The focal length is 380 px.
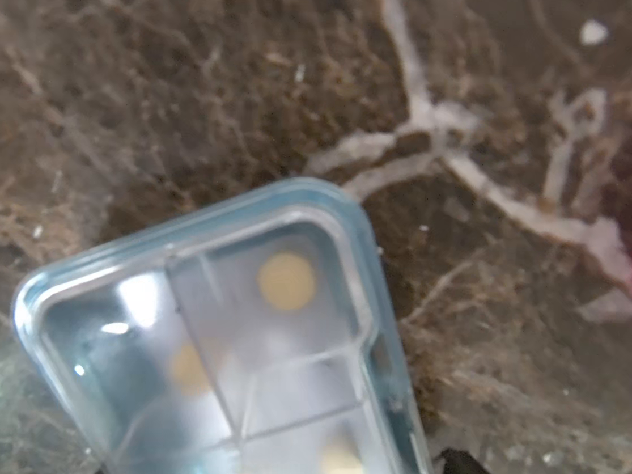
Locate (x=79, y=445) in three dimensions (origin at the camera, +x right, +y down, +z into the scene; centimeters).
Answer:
(-6.6, 5.4, 9.9)

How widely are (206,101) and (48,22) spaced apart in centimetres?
3.1

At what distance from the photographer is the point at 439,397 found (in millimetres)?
98

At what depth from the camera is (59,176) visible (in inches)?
3.03

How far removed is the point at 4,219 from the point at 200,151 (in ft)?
0.154

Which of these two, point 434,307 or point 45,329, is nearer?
point 45,329

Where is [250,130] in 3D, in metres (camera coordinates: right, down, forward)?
(-0.013, -0.020, 0.076)

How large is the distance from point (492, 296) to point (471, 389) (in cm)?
2.4

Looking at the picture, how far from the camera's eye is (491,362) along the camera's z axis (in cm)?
9.6

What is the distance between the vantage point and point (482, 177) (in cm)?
8.1

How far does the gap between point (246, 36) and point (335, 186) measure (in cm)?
3.1

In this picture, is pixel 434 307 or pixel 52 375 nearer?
pixel 52 375

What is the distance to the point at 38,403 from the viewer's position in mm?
94

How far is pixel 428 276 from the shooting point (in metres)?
0.088

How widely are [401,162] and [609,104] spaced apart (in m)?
0.040

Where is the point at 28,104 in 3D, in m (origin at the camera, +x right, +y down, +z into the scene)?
(-0.057, -0.024, 0.073)

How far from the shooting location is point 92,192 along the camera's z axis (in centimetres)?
7.8

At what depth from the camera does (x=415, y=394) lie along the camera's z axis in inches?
3.86

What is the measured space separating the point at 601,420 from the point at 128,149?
131 mm

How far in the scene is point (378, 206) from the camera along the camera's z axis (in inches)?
3.24
